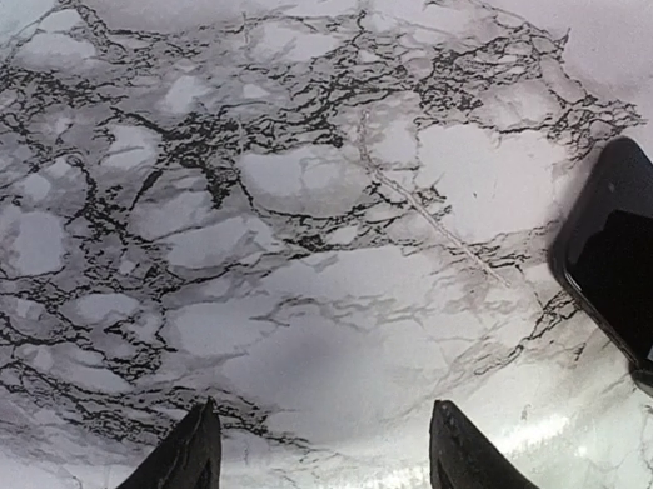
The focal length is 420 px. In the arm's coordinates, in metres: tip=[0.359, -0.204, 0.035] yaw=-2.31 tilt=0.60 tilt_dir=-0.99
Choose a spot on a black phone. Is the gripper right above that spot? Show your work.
Black phone: at (631, 254)
Spot straight below the gripper: (310, 394)
Offset right in the image ≈ 0.129 m
Offset up in the image ≈ 0.038 m
Image right, in the arm's axes = (cos(yaw), sin(yaw)) = (cos(-2.31), sin(-2.31)) = (-0.674, -0.739)
Image up, in the arm's axes = (-sin(yaw), cos(yaw)) = (0.739, -0.674)
Move = offset right × image right + offset up × image up = 0.129 × (-0.674, -0.739) + 0.038 × (0.739, -0.674) = (-0.059, -0.121) m
New position = tip + move = (0.359, -0.204) + (-0.059, -0.121) = (0.300, -0.325) m
Distance to move = √((-0.059)² + (-0.121)²) = 0.135 m
Lined up (within 0.02 m)? 0.135 ≥ 0.02, so no
